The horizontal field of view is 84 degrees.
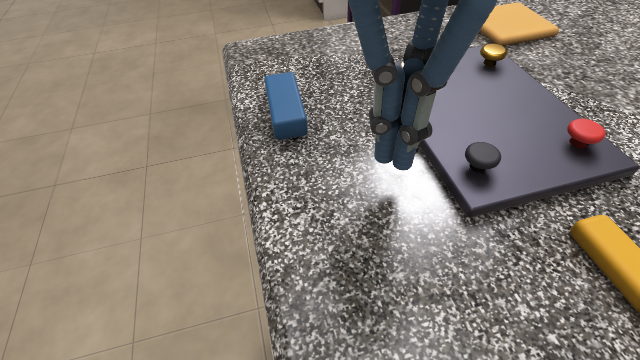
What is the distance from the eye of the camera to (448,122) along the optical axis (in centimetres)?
34.3

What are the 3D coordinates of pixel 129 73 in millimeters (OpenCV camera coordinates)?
(-1164, -651, 2161)

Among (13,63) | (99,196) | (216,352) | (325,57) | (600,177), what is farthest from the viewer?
(13,63)

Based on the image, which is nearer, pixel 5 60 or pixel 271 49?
pixel 271 49

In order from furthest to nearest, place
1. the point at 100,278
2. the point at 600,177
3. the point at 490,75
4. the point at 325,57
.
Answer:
the point at 100,278, the point at 325,57, the point at 490,75, the point at 600,177

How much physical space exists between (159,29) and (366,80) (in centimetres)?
261.2

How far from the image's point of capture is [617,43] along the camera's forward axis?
452 mm

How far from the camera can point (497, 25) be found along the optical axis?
0.47 metres

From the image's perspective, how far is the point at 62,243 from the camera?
4.509ft

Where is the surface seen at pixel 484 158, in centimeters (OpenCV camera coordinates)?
(13.3, -1.7, 28.6)

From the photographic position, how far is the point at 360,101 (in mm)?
393

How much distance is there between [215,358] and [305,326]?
1.01m

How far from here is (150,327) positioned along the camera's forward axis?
3.772 feet

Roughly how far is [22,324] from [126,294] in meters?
0.33

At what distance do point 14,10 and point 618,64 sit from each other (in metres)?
3.91

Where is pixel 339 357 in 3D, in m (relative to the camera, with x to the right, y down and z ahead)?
(0.012, 0.112, 0.222)

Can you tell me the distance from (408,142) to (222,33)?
252.9cm

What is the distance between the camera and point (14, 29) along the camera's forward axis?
8.589 ft

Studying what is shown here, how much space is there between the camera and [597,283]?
0.811ft

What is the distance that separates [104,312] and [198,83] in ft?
4.38

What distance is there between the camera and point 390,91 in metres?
0.23

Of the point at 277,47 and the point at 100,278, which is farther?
the point at 100,278

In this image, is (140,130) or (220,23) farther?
(220,23)
